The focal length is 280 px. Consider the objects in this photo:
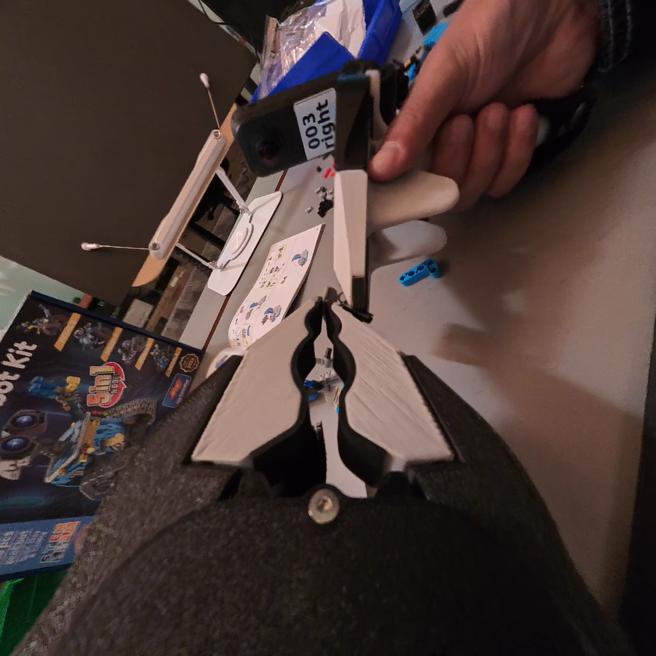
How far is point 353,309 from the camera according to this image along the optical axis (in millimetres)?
127

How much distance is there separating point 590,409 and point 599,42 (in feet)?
0.595

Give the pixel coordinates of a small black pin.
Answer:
(356, 313)

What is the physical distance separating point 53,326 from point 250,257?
28.4cm

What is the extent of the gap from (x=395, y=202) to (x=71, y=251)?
46.3 cm

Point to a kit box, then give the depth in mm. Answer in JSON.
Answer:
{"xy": [81, 408], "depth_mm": 359}

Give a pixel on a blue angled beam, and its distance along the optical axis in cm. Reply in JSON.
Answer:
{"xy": [419, 273], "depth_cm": 21.4}

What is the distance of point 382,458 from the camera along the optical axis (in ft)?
0.219

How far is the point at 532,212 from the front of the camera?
17.9 centimetres

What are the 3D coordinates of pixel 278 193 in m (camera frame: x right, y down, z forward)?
(-0.095, -0.258, 0.528)

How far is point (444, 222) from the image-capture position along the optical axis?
0.225 m

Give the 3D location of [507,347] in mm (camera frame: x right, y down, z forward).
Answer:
(103, 11, 158)

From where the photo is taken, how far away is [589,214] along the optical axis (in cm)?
15.6

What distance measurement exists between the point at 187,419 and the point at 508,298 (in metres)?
0.181

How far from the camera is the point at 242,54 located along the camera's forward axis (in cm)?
42.2

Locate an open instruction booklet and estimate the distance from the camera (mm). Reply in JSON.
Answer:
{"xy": [280, 280], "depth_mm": 376}

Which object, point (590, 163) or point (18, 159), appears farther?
point (18, 159)

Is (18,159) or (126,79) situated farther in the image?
(126,79)

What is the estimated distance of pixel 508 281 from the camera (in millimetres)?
172

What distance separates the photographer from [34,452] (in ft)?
1.087

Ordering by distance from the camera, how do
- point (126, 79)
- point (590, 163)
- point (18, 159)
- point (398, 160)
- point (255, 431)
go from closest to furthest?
1. point (255, 431)
2. point (398, 160)
3. point (590, 163)
4. point (18, 159)
5. point (126, 79)
